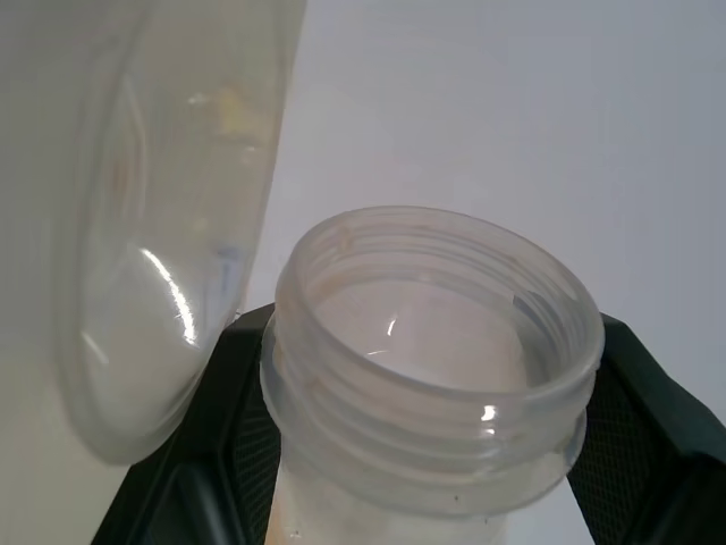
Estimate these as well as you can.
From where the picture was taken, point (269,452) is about 2.8 in away.
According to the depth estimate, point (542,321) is 3.2 in from the camera.
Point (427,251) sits 3.5 in from the camera.
